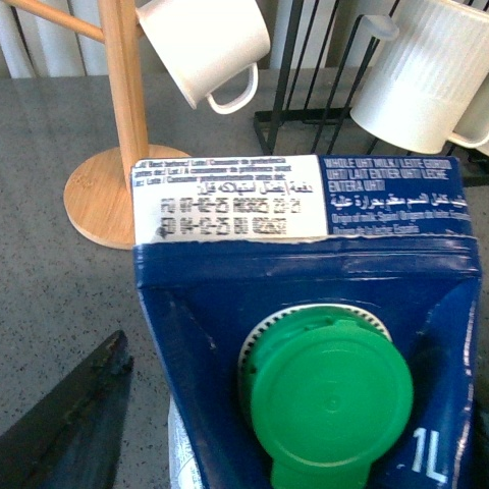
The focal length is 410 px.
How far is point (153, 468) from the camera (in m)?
0.22
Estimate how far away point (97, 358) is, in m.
0.08
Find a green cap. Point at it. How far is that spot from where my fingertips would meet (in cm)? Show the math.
Where the fingertips would meet: at (256, 336), depth ~ 10.2 cm
Green cap: at (323, 391), depth ~ 7.0 cm
Forward = object depth - fingertip depth = 7.0 - 10.2 = -3.2 cm
Right of the fingertips ~ 0.9 cm
Down from the fingertips ~ 0.3 cm
Straight-line distance = sqrt(forward**2 + right**2 + down**2) = sqrt((-3.2)**2 + 0.9**2 + 0.3**2) = 3.3 cm
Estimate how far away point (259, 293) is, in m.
0.07
